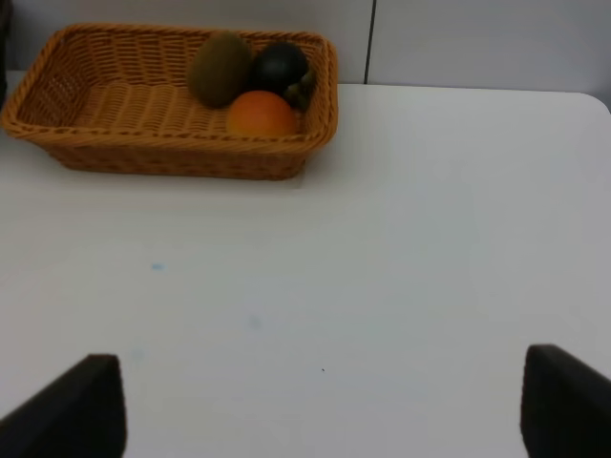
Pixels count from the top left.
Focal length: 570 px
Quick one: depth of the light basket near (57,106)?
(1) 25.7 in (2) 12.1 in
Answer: 1
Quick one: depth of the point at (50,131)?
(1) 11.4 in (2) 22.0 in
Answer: 2
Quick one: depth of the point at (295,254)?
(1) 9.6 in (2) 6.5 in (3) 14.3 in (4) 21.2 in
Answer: 4
